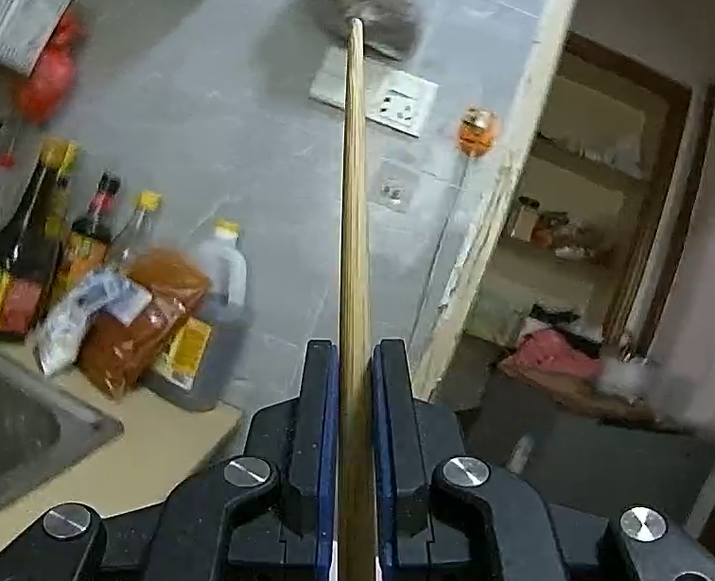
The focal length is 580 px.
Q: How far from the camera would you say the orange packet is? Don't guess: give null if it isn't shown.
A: 0.701 m
